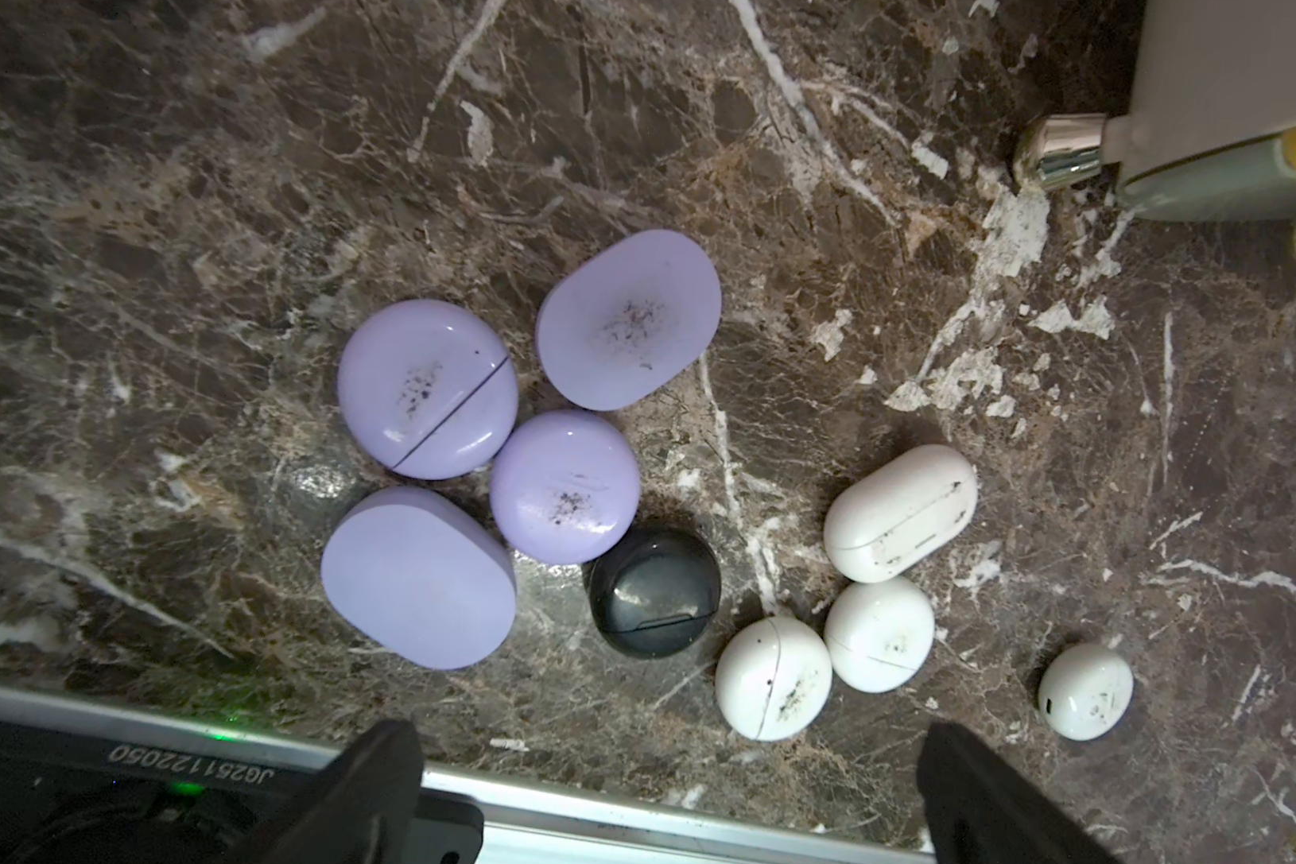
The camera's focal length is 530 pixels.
the lone black case measured width: 5 cm
the lone black case range from camera: 19 cm
